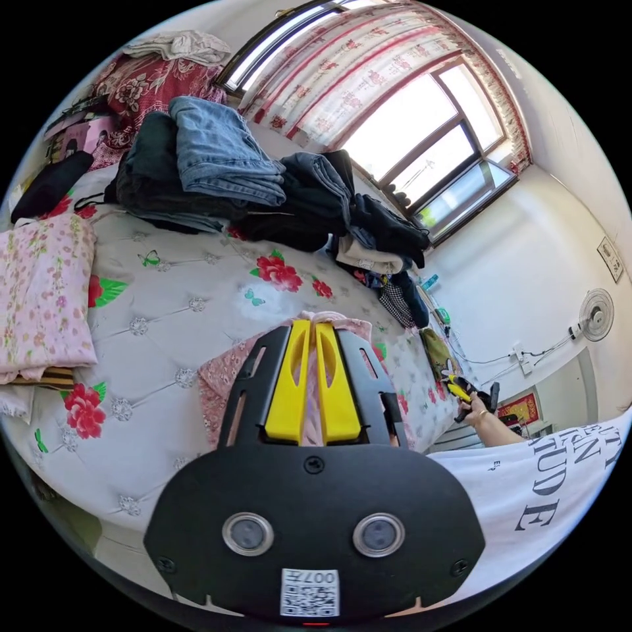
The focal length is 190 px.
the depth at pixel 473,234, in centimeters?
Estimated at 159.9 cm.

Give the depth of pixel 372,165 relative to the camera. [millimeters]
Somewhere near 1622 mm.

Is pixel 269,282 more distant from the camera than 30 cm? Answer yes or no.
Yes

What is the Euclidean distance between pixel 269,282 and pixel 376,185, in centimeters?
206.4 cm or so.

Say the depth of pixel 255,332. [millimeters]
It's 390 mm away.

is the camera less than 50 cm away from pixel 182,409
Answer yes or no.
Yes

